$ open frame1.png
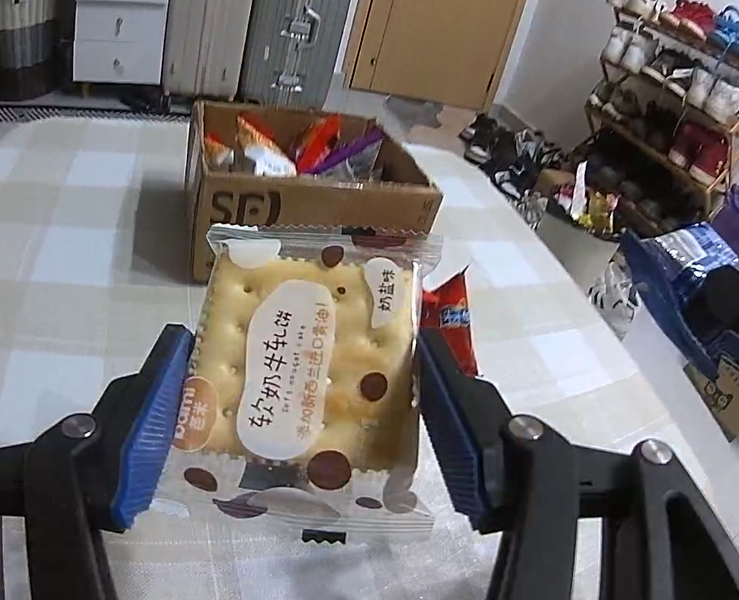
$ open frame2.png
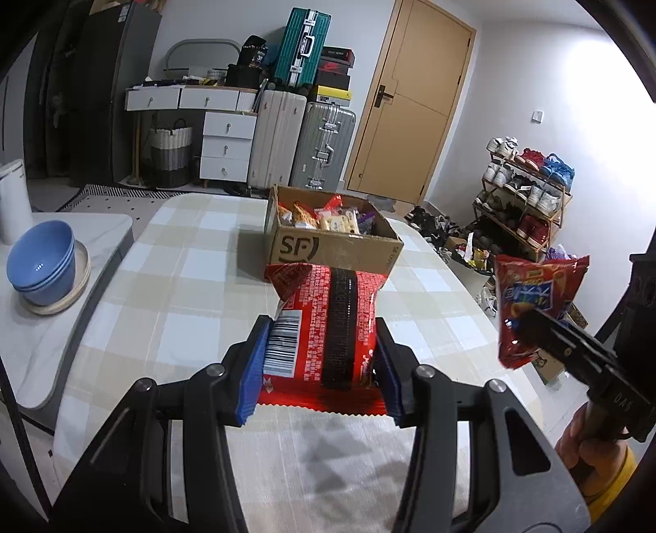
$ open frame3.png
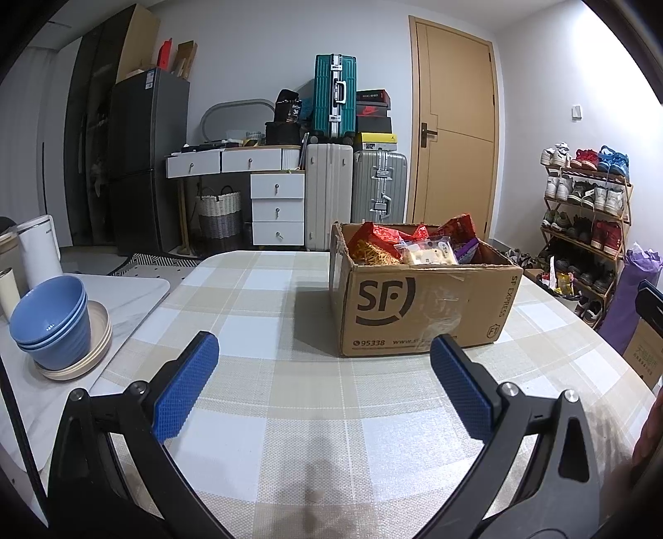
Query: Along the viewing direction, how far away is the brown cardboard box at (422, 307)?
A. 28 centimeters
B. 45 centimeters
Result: A.
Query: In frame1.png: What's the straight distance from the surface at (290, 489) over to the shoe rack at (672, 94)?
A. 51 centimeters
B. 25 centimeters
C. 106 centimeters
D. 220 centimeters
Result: D.
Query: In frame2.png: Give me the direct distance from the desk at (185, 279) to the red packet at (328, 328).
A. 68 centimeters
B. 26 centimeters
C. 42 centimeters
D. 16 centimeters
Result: C.
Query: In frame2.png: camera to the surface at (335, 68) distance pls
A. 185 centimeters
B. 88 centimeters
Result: A.
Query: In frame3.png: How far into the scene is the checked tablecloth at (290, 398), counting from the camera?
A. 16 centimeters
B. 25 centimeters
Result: B.
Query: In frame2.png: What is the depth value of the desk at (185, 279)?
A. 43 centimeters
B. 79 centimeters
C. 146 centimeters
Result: A.
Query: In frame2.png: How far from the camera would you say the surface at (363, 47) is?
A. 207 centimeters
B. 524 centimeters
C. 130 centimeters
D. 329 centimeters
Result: A.
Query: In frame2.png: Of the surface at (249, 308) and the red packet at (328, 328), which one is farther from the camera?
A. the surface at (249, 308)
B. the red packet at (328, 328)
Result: A.
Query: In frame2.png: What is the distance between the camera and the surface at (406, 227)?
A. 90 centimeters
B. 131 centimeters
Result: A.
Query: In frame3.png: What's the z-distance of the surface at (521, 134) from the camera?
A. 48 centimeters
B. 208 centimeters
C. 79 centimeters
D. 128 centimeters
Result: B.
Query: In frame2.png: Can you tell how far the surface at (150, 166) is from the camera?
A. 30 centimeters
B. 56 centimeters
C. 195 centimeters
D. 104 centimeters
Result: C.
